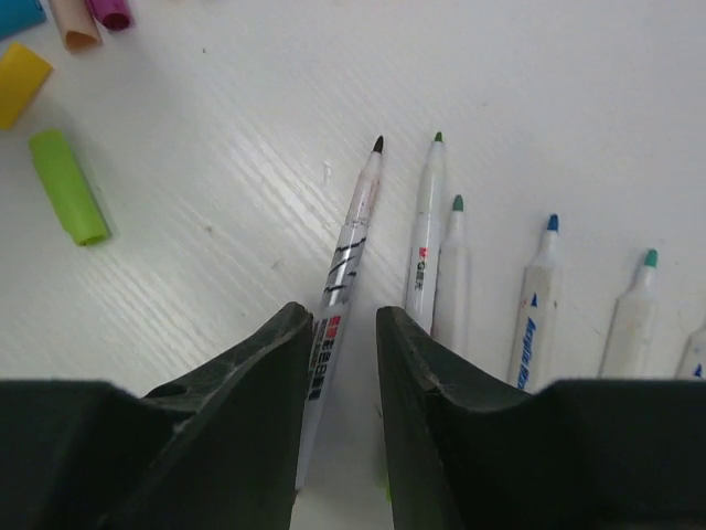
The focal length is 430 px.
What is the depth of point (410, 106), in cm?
16.6
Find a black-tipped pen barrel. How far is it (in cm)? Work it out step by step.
Position in the image: (353, 237)
Edge pixels: (318, 307), (346, 314)
Apparent span = √((346 − 318)² + (314 − 307)²) = 29 px
True span ≈ 1.0 cm
Depth = focal length × true span ÷ apparent span = 430 × 1.0 ÷ 29 = 14.8 cm
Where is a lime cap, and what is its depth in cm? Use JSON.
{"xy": [68, 186], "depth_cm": 15.1}
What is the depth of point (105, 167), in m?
0.159
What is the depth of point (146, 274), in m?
0.157
